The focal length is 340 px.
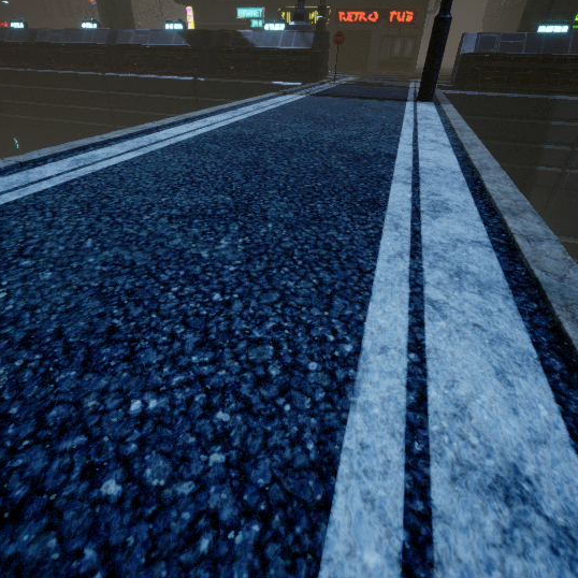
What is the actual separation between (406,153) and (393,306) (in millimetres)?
3304

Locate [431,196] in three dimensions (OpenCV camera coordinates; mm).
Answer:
(1236, -820, 2997)

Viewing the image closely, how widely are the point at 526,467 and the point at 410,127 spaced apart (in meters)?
5.97

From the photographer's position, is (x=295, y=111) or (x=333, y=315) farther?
(x=295, y=111)

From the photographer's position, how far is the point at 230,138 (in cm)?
468

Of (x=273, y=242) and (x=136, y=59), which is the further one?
(x=136, y=59)

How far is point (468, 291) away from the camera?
1814 millimetres

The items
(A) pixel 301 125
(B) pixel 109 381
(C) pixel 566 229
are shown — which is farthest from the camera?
(C) pixel 566 229

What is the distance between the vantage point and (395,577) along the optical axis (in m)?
0.84

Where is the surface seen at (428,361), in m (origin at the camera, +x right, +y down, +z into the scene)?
(0.55, 0.28, 1.40)

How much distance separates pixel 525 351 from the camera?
4.97 feet

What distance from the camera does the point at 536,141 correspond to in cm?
1493

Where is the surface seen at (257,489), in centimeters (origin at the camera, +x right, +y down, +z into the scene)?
(-9, 55, 98)

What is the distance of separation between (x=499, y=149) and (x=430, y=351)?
17825 millimetres

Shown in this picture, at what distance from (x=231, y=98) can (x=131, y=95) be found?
246 inches

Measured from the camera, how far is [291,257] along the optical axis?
203 cm

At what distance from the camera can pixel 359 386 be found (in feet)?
4.21

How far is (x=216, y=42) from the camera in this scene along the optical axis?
661 inches

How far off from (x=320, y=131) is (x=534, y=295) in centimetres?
432

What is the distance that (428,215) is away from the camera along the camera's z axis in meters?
2.64

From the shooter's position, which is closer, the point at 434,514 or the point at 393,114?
the point at 434,514

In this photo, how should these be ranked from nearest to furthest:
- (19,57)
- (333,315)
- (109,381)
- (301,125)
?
(109,381) < (333,315) < (301,125) < (19,57)

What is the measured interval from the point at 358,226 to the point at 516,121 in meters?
16.8
